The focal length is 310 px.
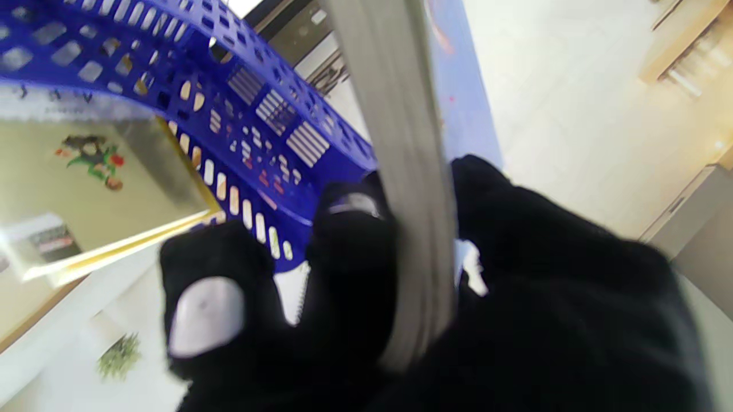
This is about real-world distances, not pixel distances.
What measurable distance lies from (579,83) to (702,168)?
21.6 cm

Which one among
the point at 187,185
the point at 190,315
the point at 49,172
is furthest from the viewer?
the point at 187,185

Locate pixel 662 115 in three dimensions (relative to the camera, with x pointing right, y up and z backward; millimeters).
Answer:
(455, 138, -462)

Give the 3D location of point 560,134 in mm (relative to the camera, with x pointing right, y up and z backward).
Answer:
(317, 116, -492)

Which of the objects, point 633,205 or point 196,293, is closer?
point 196,293

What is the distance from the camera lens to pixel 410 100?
0.227ft

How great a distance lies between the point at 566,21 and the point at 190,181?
23.83 inches

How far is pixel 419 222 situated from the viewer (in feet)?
0.24

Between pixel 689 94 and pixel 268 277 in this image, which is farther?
pixel 689 94

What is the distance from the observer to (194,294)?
6.9cm

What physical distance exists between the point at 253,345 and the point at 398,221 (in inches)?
1.68

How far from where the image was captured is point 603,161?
477mm

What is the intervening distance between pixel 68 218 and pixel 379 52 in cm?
23.4

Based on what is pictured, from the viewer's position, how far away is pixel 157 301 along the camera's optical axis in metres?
0.52

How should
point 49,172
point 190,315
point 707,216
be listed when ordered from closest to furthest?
point 190,315
point 49,172
point 707,216

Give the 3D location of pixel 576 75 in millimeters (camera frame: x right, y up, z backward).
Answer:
(343, 209, -491)

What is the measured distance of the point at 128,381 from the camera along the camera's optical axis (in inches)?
20.14

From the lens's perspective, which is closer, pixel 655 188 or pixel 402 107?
pixel 402 107

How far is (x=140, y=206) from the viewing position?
0.24 meters

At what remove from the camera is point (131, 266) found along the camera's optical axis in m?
0.52

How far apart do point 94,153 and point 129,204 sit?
0.143 feet

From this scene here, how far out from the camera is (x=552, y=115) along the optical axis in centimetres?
49.6

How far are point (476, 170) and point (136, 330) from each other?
627mm
